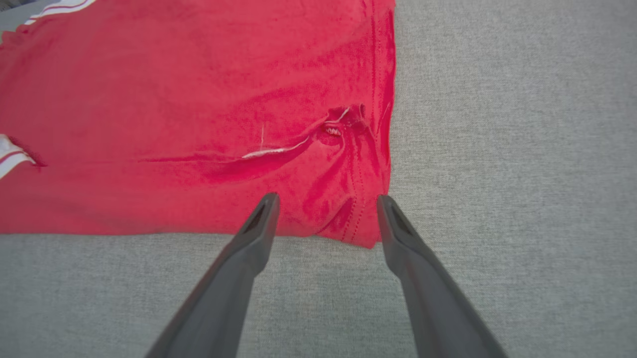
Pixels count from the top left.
### From this vantage point, how far off is point <206, 291>?
a: 6.4 centimetres b: 11.0 centimetres
a: 6.4 centimetres

### Compute the depth of point <274, 40> in camera coordinates.
a: 18.0 centimetres b: 37.7 centimetres
a: 18.0 centimetres

### For this image, determine the depth of point <155, 194>.
a: 7.3 centimetres b: 15.9 centimetres
b: 15.9 centimetres

### What distance separates point <510, 25> from the camera?
a: 16.8 centimetres b: 29.2 centimetres c: 9.7 centimetres
a: 16.8 centimetres

### How much distance separates the camera from point <550, 237>?
a: 12.9 centimetres b: 19.0 centimetres
a: 12.9 centimetres

